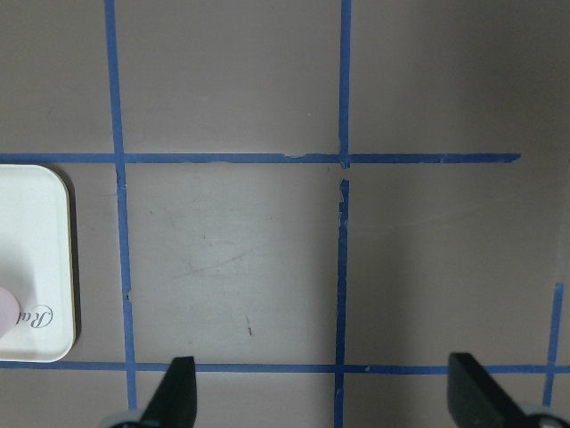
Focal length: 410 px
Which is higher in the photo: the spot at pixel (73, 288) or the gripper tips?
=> The spot at pixel (73, 288) is higher in the photo.
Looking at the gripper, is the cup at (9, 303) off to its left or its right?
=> Looks like left.
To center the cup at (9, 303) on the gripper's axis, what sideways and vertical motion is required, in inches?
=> Move 12.7 inches to the left and 2.9 inches down.
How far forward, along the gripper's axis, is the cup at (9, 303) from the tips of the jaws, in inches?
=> Approx. 11.2 inches.
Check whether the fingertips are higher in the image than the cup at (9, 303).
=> No.
